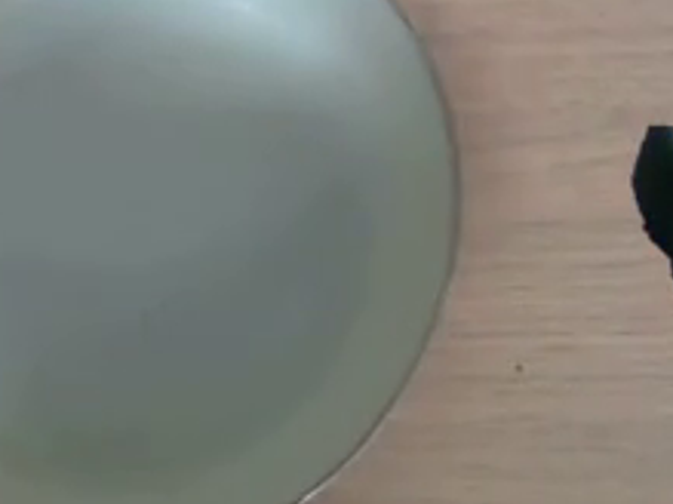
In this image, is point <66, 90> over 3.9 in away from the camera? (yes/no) yes
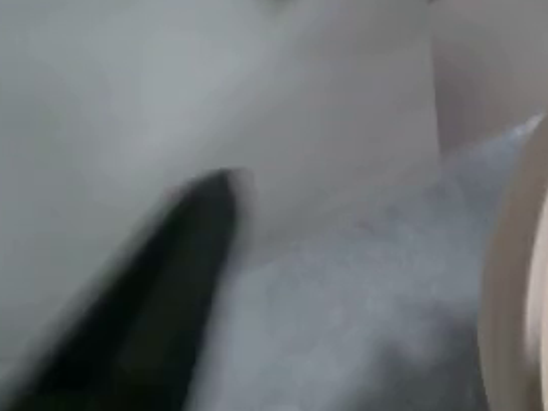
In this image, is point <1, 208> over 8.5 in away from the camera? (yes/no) yes
